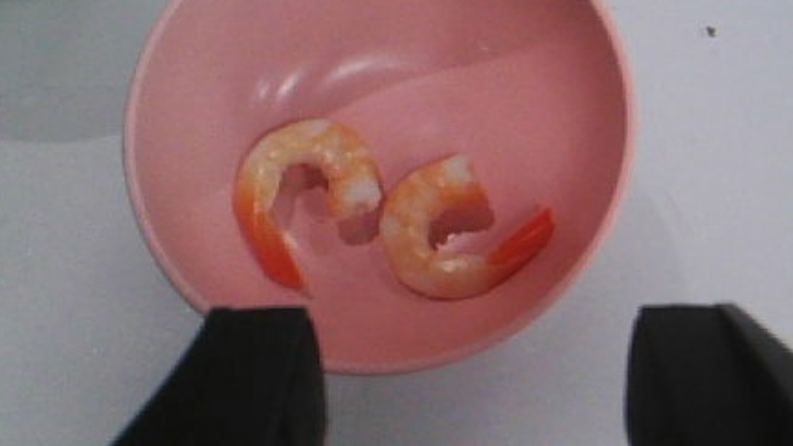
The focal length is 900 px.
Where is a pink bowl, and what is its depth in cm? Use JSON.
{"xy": [415, 19], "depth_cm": 28.4}
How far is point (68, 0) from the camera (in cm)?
31.5
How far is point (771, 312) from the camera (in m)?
0.267
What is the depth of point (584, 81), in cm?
25.1
